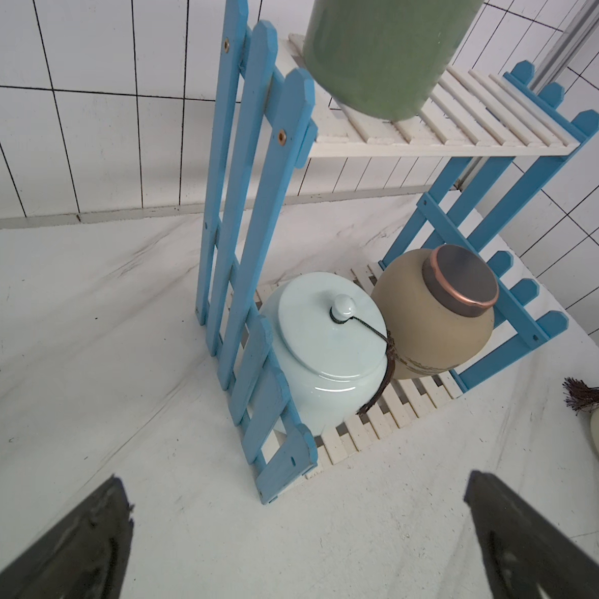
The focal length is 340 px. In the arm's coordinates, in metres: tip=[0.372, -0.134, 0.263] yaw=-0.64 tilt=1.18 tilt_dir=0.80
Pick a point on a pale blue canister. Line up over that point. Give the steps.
Pale blue canister: at (320, 353)
Spot straight below the gripper: (196, 559)
Gap right in the picture ≈ 0.058 m
Gap up in the picture ≈ 0.111 m
Picture right, in the arm's axes = (cos(yaw), sin(yaw)) = (cos(-0.64), sin(-0.64)) = (0.802, -0.597)
Picture up, in the arm's axes = (-sin(yaw), cos(yaw)) = (0.597, 0.802)
Move = gap right * picture right + gap up * picture up = 0.058 * (0.802, -0.597) + 0.111 * (0.597, 0.802) = (0.113, 0.054) m
Goal = tip + move = (0.372, -0.134) + (0.113, 0.054) = (0.485, -0.080) m
Length of the move = sqrt(0.113^2 + 0.054^2) = 0.125 m
Lined up to begin with (within 0.02 m)? 0.125 >= 0.02, so no
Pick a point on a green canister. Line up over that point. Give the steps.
Green canister: at (384, 46)
Spot straight below the gripper: (196, 559)
Gap right in the picture ≈ 0.026 m
Gap up in the picture ≈ 0.166 m
Picture right, in the arm's axes = (cos(yaw), sin(yaw)) = (cos(-0.64), sin(-0.64)) = (0.802, -0.597)
Picture up, in the arm's axes = (-sin(yaw), cos(yaw)) = (0.597, 0.802)
Move = gap right * picture right + gap up * picture up = 0.026 * (0.802, -0.597) + 0.166 * (0.597, 0.802) = (0.120, 0.118) m
Goal = tip + move = (0.372, -0.134) + (0.120, 0.118) = (0.492, -0.016) m
Length of the move = sqrt(0.120^2 + 0.118^2) = 0.168 m
Lined up to begin with (within 0.02 m)? 0.168 >= 0.02, so no
